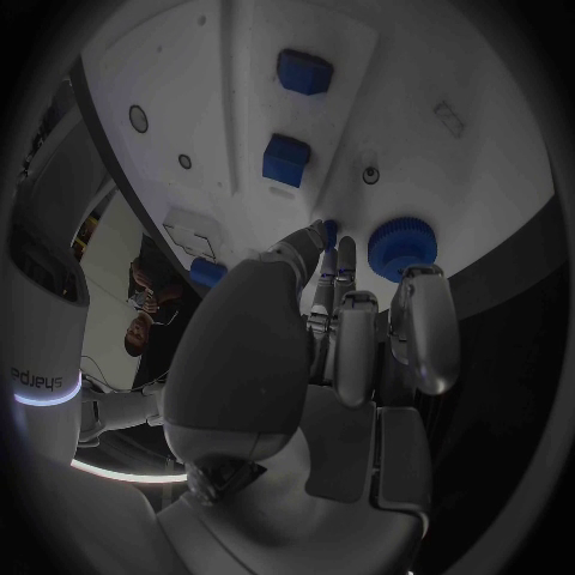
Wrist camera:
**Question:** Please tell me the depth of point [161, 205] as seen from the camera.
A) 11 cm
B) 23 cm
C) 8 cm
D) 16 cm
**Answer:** D)

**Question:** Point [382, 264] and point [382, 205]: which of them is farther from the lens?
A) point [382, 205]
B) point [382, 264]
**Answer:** B)

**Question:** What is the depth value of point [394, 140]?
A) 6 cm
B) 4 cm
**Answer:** A)

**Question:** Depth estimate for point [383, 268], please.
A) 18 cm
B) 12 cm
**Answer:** B)

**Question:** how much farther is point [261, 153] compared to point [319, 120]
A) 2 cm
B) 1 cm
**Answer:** A)

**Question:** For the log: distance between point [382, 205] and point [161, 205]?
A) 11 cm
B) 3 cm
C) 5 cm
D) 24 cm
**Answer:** D)

